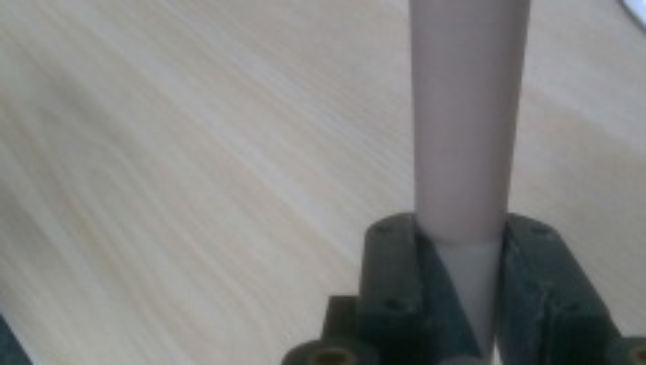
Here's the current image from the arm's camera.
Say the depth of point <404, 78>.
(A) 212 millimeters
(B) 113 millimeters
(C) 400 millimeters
A
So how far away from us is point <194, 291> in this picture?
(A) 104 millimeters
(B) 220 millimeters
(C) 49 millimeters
B
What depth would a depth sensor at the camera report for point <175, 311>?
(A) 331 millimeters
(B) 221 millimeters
B
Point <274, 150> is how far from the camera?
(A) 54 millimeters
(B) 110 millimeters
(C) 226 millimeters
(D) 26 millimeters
C
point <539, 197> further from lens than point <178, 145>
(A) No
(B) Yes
A
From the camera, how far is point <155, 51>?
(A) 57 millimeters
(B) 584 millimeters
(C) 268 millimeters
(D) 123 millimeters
C
